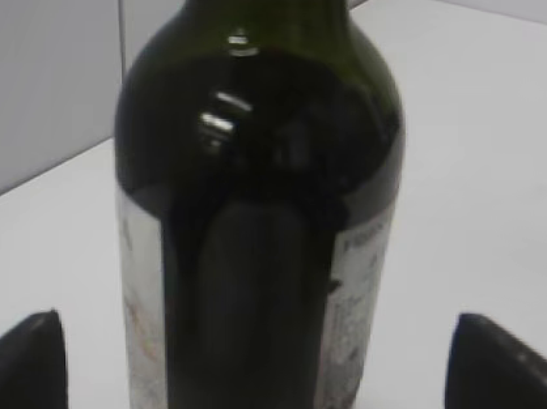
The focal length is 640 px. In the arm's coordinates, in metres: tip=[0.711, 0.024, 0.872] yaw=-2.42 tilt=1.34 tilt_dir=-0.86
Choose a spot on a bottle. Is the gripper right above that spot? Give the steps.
Bottle: pixel (261, 131)
Going straight down, the gripper lands at: (254, 364)
Error right in the picture ≈ -0.001 m
Error up in the picture ≈ 0.011 m
Picture right, in the arm's axes = (cos(yaw), sin(yaw)) = (cos(-2.42), sin(-2.42)) = (-0.751, -0.661)
Picture up, in the arm's axes = (-sin(yaw), cos(yaw)) = (0.661, -0.751)
Move = error right × picture right + error up × picture up = -0.001 × (-0.751, -0.661) + 0.011 × (0.661, -0.751) = (0.008, -0.008) m
New position = tip + move = (0.711, 0.024) + (0.008, -0.008) = (0.719, 0.016) m
Length of the move = √(0.008² + (-0.008)²) = 0.011 m
Lined up (within 0.02 m)? 0.011 < 0.02, so yes
